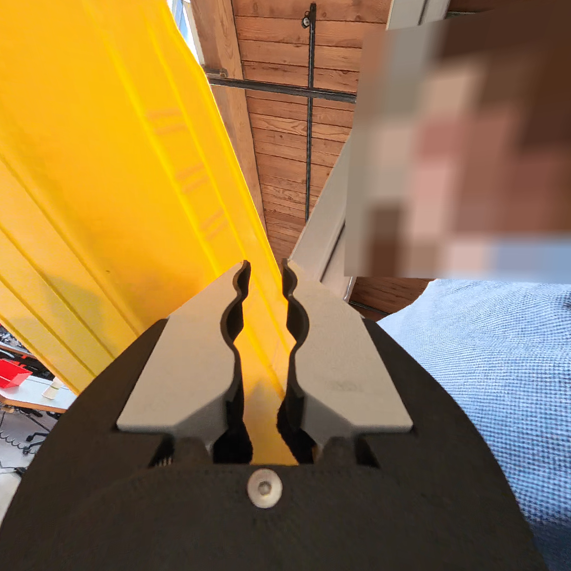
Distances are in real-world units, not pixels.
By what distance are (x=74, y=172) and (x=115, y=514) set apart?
99 mm

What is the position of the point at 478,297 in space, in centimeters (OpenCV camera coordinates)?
(16.1, 1.1, 25.1)

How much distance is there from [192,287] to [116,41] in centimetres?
9.7

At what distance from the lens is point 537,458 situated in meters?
0.14

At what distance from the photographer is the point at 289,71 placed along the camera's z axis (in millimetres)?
2124

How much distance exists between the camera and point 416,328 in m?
0.29

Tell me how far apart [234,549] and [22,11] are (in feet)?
0.48

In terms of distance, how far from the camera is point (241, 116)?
95.37 inches

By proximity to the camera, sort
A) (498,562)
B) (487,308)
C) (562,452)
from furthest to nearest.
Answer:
1. (487,308)
2. (562,452)
3. (498,562)

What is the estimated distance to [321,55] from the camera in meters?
1.97

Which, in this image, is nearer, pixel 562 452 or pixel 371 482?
pixel 371 482

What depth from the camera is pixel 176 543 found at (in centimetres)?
4.1

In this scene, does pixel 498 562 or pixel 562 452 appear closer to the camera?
pixel 498 562

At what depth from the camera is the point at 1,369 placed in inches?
68.52

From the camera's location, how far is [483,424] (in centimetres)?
17.1

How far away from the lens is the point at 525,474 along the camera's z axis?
5.64 inches

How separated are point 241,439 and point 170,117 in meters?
0.16

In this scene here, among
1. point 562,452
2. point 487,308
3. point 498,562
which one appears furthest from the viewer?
point 487,308

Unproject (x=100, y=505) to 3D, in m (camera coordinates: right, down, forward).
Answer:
(-0.031, 0.037, 0.044)

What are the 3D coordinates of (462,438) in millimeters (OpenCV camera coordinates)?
(37, 33, 62)

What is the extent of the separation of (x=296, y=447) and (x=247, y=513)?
0.508ft

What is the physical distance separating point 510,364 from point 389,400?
164 mm

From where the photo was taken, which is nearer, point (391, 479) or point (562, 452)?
point (391, 479)
